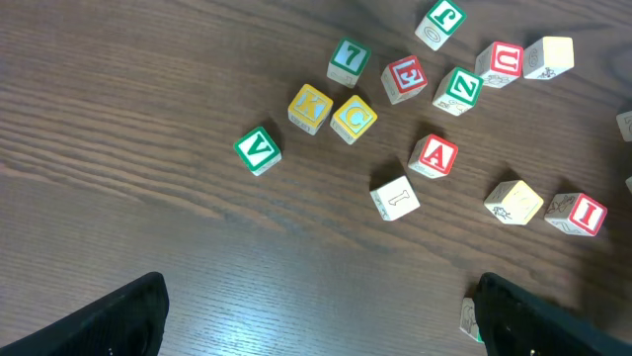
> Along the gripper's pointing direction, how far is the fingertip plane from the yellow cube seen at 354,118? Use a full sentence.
The gripper's remaining advance to be level with the yellow cube seen at 354,118 is 20.7 cm.
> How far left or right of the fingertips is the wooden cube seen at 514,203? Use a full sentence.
The TCP must translate sideways to align with the wooden cube seen at 514,203, by 17.6 cm right.
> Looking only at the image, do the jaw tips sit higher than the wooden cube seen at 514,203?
No.
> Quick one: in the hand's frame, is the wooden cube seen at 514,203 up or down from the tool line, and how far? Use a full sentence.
The gripper's vertical error to the wooden cube seen at 514,203, expressed in its own frame, is 7.3 cm down.
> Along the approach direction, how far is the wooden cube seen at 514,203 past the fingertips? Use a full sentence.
Only counting the approach direction, the wooden cube seen at 514,203 is forward of the fingertip plane by 17.6 cm.
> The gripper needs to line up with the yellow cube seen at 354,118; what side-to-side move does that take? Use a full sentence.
The lateral move that lines the hand up with the yellow cube seen at 354,118 is 3.2 cm right.
